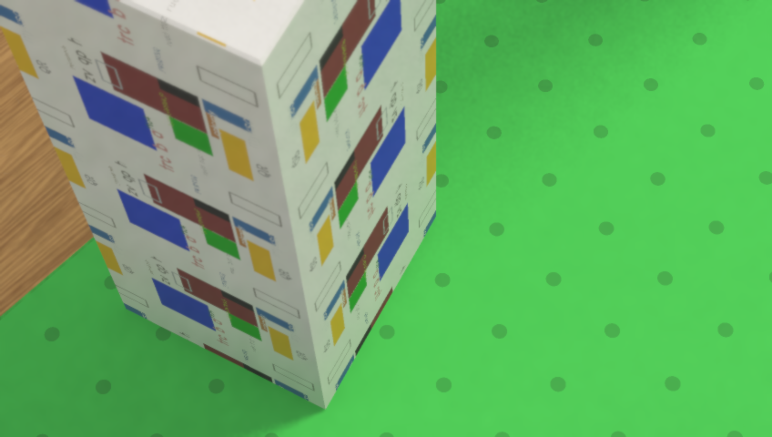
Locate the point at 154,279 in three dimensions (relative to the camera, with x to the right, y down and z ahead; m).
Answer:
(-0.068, 0.018, 0.491)

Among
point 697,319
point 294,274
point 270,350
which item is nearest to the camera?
point 294,274

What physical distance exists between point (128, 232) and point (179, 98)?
108 millimetres

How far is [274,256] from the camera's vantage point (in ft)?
1.383

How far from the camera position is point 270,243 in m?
0.415

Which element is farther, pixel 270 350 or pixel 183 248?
pixel 270 350

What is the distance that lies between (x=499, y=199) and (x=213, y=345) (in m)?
0.106

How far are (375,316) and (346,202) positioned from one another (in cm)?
10.0

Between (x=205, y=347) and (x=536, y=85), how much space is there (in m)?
0.144

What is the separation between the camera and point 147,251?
472 mm

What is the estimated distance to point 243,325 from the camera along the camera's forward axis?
48.6 cm

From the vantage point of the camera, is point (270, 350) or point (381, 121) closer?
point (381, 121)

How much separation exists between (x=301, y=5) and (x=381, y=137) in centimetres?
10.6

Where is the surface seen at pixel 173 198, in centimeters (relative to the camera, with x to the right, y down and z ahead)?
(-5.4, -0.5, 42.3)

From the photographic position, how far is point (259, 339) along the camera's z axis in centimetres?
49.0

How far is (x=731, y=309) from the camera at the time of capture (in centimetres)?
53.0

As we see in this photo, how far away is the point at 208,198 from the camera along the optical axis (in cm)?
40.9

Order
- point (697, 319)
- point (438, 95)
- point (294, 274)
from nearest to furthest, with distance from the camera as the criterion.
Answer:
point (294, 274) → point (697, 319) → point (438, 95)

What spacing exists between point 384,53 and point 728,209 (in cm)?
18.2

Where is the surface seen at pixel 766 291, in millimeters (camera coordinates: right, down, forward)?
(121, 23, 533)

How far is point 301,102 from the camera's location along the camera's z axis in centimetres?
36.3

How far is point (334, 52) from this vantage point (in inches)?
14.53

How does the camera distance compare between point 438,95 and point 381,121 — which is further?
point 438,95
